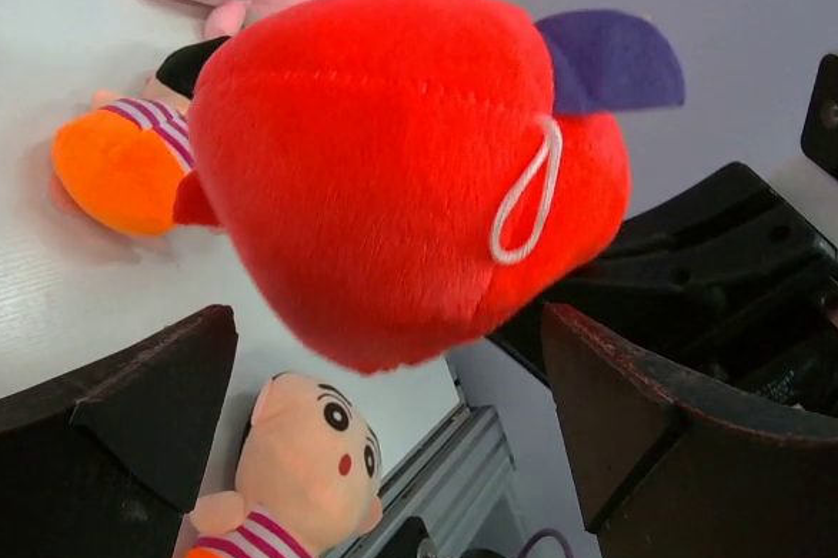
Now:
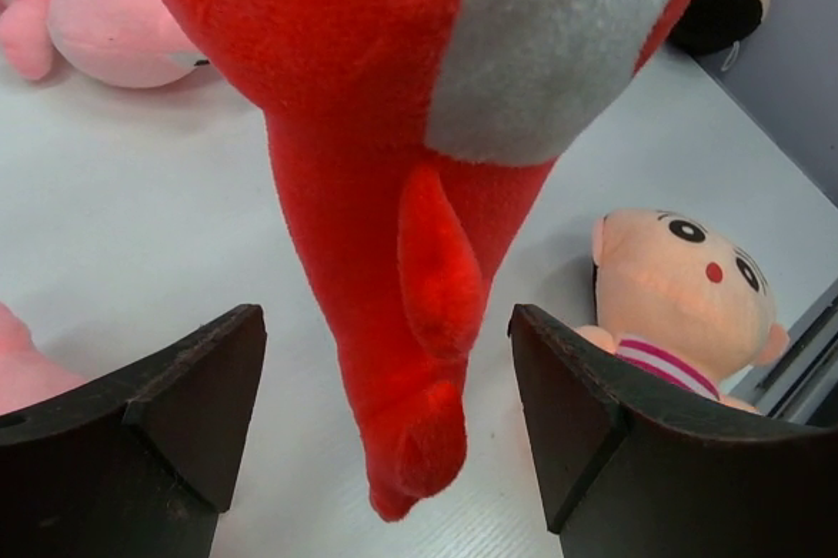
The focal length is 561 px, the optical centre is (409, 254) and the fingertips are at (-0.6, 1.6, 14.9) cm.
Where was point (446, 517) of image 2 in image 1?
out of view
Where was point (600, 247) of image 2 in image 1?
[261, 408]
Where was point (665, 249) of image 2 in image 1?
[314, 433]
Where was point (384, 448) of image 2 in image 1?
out of view
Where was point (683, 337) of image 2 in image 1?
[303, 520]
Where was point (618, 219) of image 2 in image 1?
[285, 386]
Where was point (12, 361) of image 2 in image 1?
out of view
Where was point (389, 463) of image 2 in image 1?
out of view
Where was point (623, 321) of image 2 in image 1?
[258, 492]
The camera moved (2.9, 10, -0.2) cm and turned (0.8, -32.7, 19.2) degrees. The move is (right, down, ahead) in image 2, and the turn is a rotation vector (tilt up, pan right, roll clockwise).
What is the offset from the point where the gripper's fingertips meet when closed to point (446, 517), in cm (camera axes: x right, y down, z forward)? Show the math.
Same point in image 1: out of view, so can't triangulate
Depth by eye ~ 30.3 cm
Right of the camera = (x - centre x) * depth / focal length = (446 - 409) * 30.3 / 561 = 2.0 cm
Down from the camera = (y - centre y) * depth / focal length = (517 - 254) * 30.3 / 561 = 14.2 cm
Offset = (right, down, depth) - fingertips = (2.0, 14.2, 30.3) - (-0.6, 1.6, 14.9) = (2.6, 12.6, 15.4) cm
Between the fingers? no
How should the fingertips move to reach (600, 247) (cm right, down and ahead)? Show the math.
Same point in image 1: (261, 408)
Lens distortion: small
With the camera's turn undone = (261, 408) rotated by (-0.8, 32.7, -19.2) degrees = (649, 409)
Disparity in y = 409 - 247 = 162 px
Pixels from centre = 409 - 254 = 155 px
Depth = (focal length * move down - pixels from centre * move ahead) / disparity = (561 * 10 - 155 * (-0.2)) / 162 = (5610 - (-31)) / 162 = 5641 / 162 = 34.8 cm
Right of the camera = (x - centre x) * depth / focal length = (600 - 409) * 34.8 / 561 = 11.8 cm
Down from the camera = (y - centre y) * depth / focal length = (247 - 254) * 34.8 / 561 = -0.4 cm
Offset = (right, down, depth) - fingertips = (11.8, -0.4, 34.8) - (-0.6, 1.6, 14.9) = (12.4, -2.0, 19.9) cm
Between the fingers? no
